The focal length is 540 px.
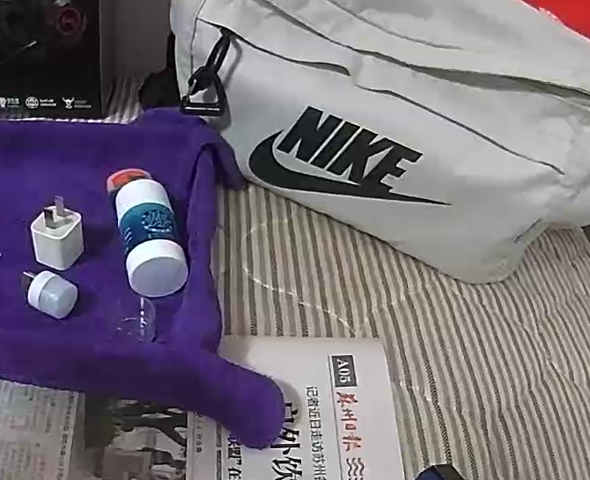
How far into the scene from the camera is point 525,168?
33.2cm

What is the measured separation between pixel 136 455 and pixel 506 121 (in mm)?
303

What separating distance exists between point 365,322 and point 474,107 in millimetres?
160

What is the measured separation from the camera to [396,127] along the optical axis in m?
0.346

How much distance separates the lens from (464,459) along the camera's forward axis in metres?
0.288

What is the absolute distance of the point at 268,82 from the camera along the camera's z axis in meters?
0.361

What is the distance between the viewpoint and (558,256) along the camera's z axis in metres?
0.460

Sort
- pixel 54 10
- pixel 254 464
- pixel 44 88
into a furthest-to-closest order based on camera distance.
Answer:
1. pixel 44 88
2. pixel 54 10
3. pixel 254 464

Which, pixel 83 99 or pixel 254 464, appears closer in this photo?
pixel 254 464

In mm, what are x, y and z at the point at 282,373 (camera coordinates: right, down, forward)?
(-6, 75, 300)

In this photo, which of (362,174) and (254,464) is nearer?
(254,464)

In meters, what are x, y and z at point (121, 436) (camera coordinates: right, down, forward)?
(-0.088, 0.101, 0.255)

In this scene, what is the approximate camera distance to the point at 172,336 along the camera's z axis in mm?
266

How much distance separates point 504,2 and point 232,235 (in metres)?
0.269

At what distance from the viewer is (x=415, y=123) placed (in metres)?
0.345

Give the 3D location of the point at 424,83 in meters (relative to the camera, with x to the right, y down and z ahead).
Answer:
(0.090, -0.105, 0.348)

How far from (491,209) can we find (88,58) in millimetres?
341

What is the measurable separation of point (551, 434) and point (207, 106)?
0.326 meters

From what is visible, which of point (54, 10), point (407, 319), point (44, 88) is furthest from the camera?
point (44, 88)

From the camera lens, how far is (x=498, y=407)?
1.055 ft

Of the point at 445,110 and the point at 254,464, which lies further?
the point at 445,110

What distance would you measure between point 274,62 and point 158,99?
0.547 feet

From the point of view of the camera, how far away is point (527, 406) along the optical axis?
0.329 m
